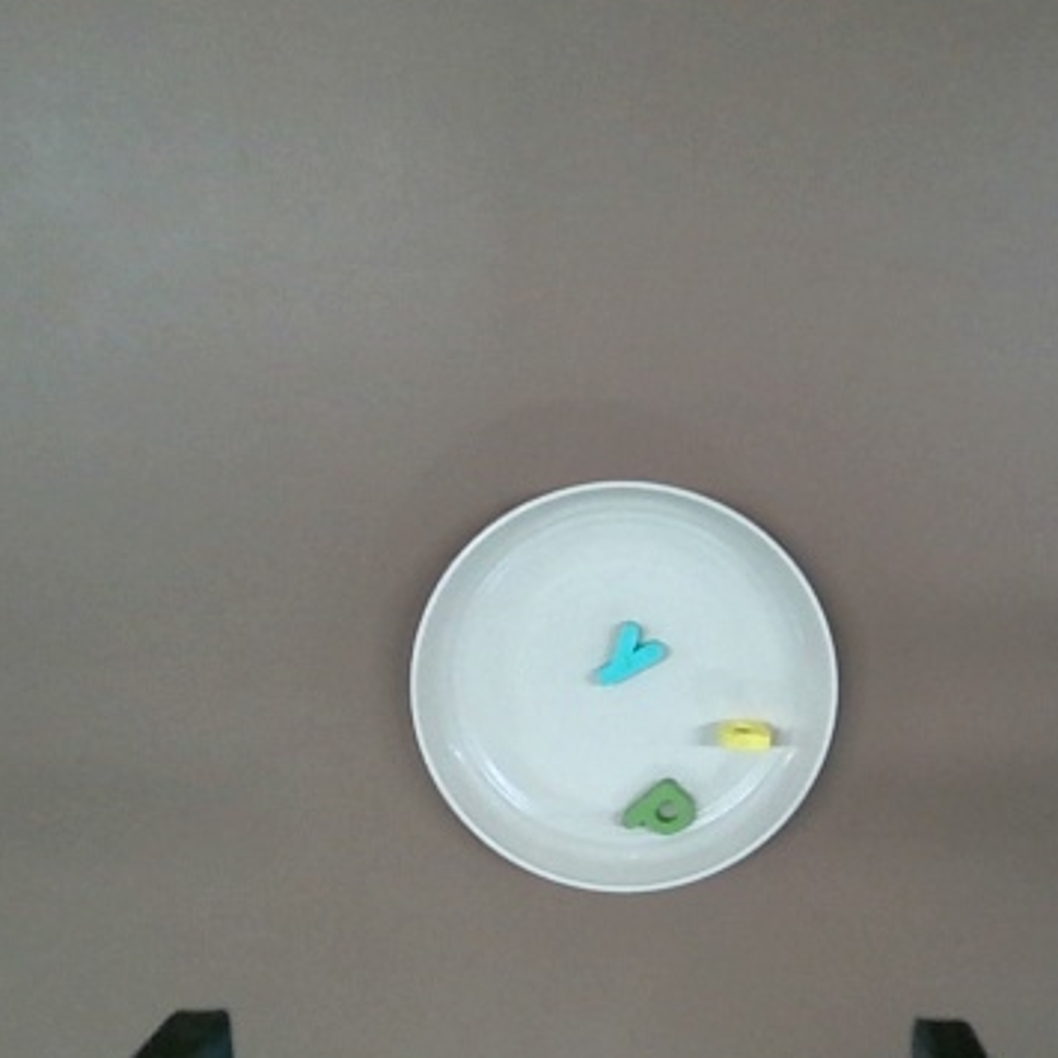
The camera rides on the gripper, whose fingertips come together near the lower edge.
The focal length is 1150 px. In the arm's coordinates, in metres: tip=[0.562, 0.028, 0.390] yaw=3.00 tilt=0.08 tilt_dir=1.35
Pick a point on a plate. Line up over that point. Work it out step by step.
Plate: at (622, 619)
Going straight down, the gripper lands at: (631, 593)
Error right in the picture ≈ -0.004 m
Error up in the picture ≈ -0.013 m
Picture right, in the arm's axes = (cos(yaw), sin(yaw)) = (cos(3.00), sin(3.00)) = (-0.990, 0.141)
Picture up, in the arm's axes = (-sin(yaw), cos(yaw)) = (-0.141, -0.990)
Move = error right × picture right + error up × picture up = -0.004 × (-0.990, 0.141) + (-0.013) × (-0.141, -0.990) = (0.006, 0.012) m
Target = tip + move = (0.562, 0.028) + (0.006, 0.012) = (0.568, 0.040) m
Length of the move = √(0.006² + 0.012²) = 0.013 m
Already lined up (within 0.02 m)? 0.013 < 0.02, so yes
